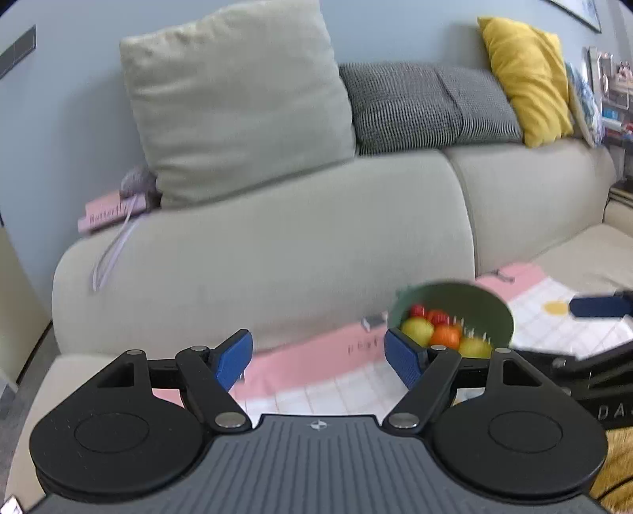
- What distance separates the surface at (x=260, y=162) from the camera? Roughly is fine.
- 0.48 m from the camera.
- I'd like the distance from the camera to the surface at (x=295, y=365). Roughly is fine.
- The camera is 0.45 m from the surface at (x=295, y=365).
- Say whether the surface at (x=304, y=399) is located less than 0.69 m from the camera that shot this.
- yes
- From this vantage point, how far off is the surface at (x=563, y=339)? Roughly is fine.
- 0.35 m.
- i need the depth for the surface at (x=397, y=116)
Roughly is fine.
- 0.51 m, roughly.
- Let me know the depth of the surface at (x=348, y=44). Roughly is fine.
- 0.52 m from the camera.
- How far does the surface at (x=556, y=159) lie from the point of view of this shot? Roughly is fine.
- 0.59 m or so.
